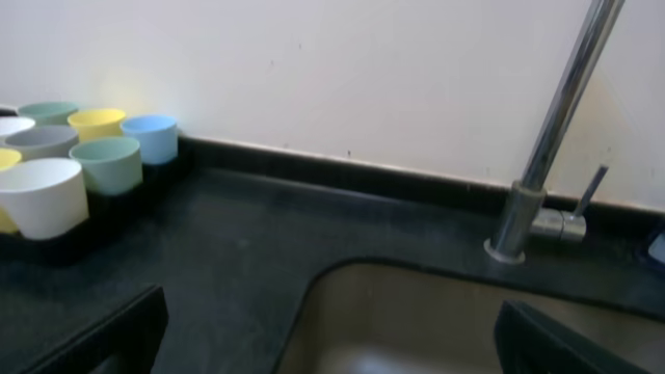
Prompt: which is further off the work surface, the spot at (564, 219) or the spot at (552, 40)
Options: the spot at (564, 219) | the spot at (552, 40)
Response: the spot at (552, 40)

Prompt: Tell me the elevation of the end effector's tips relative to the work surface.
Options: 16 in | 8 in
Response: 8 in

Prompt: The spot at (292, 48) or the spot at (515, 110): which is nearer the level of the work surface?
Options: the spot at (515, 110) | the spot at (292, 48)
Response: the spot at (515, 110)

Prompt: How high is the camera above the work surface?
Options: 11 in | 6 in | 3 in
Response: 11 in

